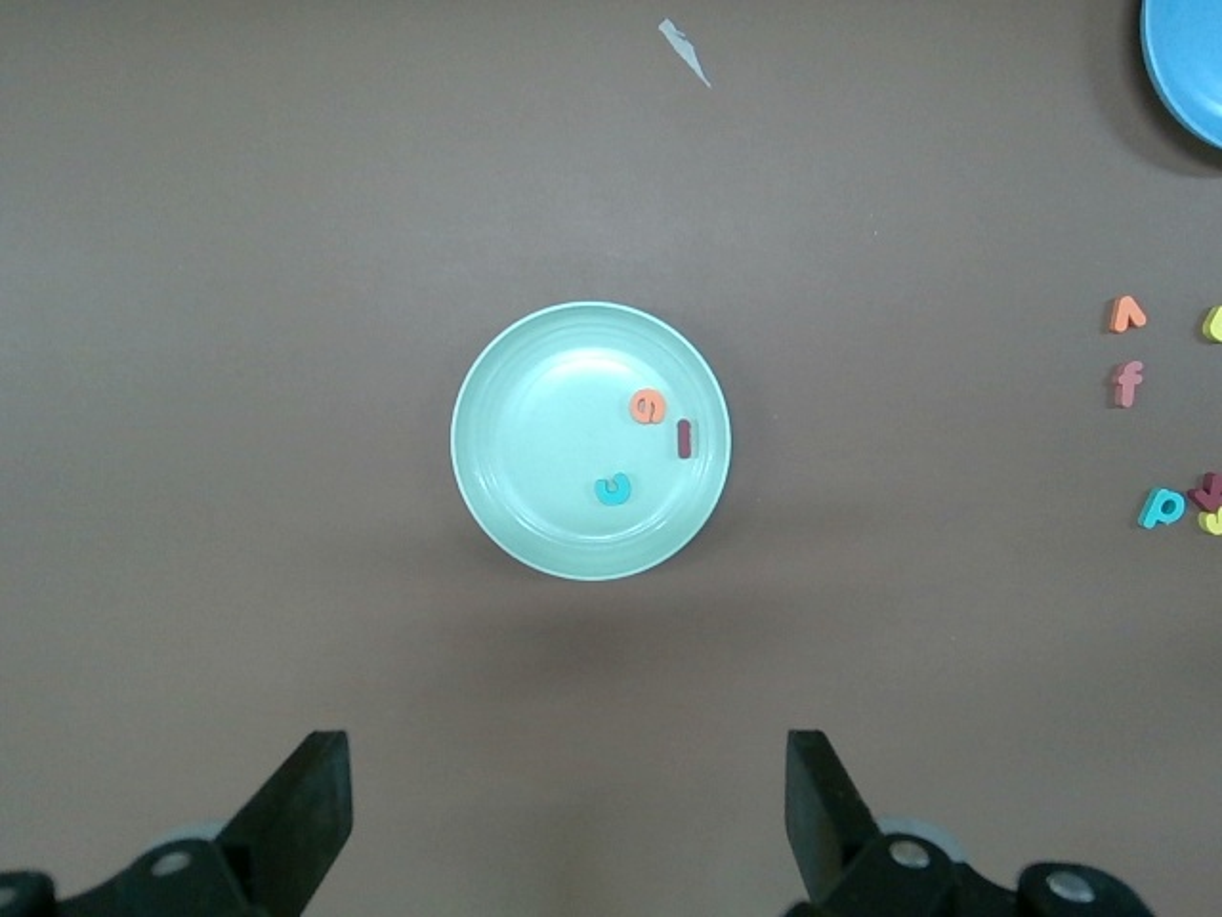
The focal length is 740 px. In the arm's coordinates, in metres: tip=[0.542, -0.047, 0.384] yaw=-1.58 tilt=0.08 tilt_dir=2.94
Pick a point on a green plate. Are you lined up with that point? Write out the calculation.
Green plate: at (575, 472)
Where the gripper would land: (611, 465)
Error right in the picture ≈ -0.026 m
Error up in the picture ≈ -0.004 m
Picture right, in the arm's axes = (cos(yaw), sin(yaw)) = (cos(-1.58), sin(-1.58)) = (-0.009, -1.000)
Picture up, in the arm's axes = (-sin(yaw), cos(yaw)) = (1.000, -0.009)
Move = error right * picture right + error up * picture up = -0.026 * (-0.009, -1.000) + (-0.004) * (1.000, -0.009) = (-0.004, 0.026) m
New position = tip + move = (0.542, -0.047) + (-0.004, 0.026) = (0.538, -0.021) m
Distance to move = sqrt((-0.004)^2 + 0.026^2) = 0.026 m
Lined up (within 0.02 m)? 0.026 >= 0.02, so no
